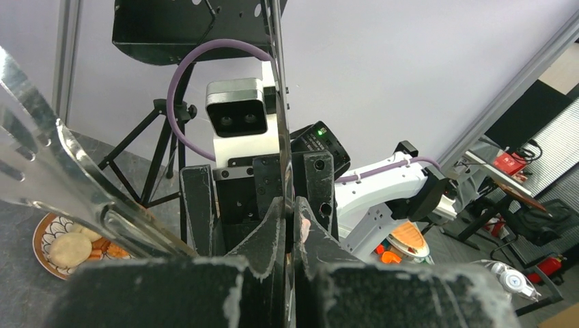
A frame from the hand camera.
From the camera's point of view, is the surface at (382, 70) or the surface at (226, 156) farther away?
A: the surface at (382, 70) B: the surface at (226, 156)
Answer: A
Compute the depth of the surface at (155, 216) in camera coordinates.
A: 48 in B: 15 in C: 27 in
Answer: C
If I'm looking through this camera, how far away is the surface at (121, 186)?
A: 3 in B: 13 in C: 6 in D: 28 in
Answer: D
How far would I have to move to get from the surface at (63, 76) to the surface at (426, 162) in a straight line?
A: 16 in B: 33 in
Answer: B
What's the camera-distance offset of the surface at (330, 94) beyond the surface at (426, 162)?
A: 8 in B: 12 in C: 6 in
Answer: B
How much distance separates the camera from the surface at (63, 76)?
A: 52 in B: 28 in C: 94 in
Answer: B
